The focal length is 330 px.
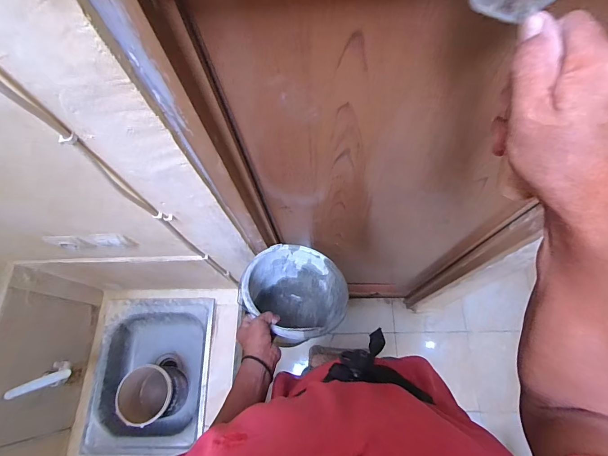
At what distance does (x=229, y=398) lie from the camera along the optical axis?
1.845ft

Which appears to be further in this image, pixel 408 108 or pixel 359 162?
pixel 359 162

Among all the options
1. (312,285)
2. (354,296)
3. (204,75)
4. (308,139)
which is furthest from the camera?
(354,296)

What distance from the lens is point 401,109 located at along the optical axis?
0.457m

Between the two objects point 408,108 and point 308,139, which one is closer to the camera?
point 408,108

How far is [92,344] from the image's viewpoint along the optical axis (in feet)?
3.786

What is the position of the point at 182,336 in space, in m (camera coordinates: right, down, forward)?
(-0.472, 0.420, 1.288)

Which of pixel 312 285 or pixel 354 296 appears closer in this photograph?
pixel 312 285

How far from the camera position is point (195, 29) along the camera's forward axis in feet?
1.105

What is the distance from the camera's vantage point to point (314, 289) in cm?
89.1

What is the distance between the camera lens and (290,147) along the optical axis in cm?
54.6

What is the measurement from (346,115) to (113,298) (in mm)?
1152

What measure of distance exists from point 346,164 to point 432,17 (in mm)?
283

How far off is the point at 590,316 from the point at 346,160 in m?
0.396

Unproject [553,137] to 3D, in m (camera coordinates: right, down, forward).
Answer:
(0.157, -0.057, 0.210)

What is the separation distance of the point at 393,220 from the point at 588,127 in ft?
2.325

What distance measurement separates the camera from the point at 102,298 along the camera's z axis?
1.189 metres

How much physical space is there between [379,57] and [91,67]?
0.964ft

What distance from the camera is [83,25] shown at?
0.272 meters

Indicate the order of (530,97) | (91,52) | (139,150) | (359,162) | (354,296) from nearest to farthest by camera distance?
(530,97) < (91,52) < (139,150) < (359,162) < (354,296)

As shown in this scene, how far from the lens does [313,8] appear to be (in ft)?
1.070

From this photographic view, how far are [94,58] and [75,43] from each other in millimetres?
17

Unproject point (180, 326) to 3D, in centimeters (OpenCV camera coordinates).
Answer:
(-48.0, 38.3, 129.0)
